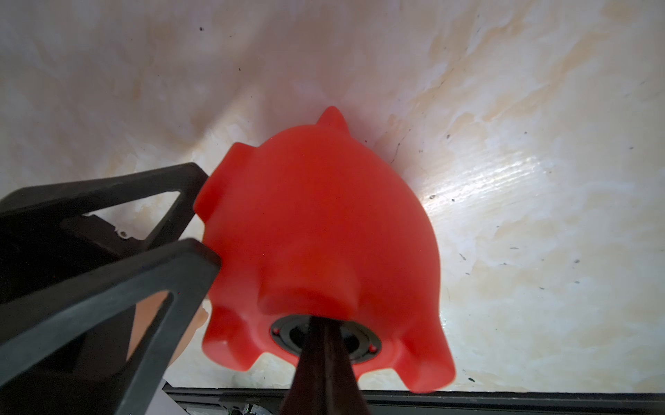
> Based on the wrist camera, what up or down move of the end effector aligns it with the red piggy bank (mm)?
47 millimetres up.
